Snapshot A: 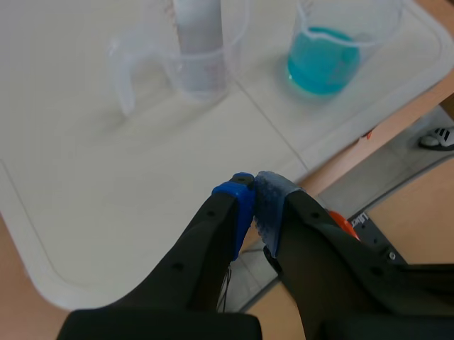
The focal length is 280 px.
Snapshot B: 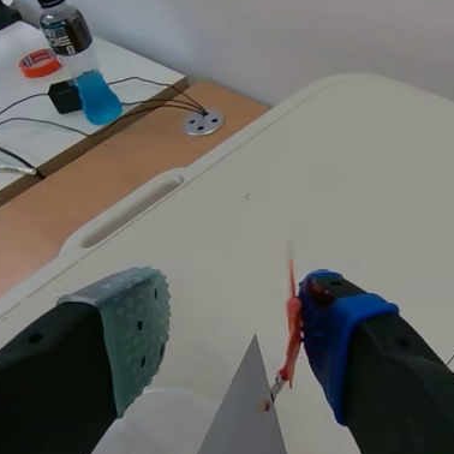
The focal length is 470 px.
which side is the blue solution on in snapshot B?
left
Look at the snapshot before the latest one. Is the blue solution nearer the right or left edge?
right
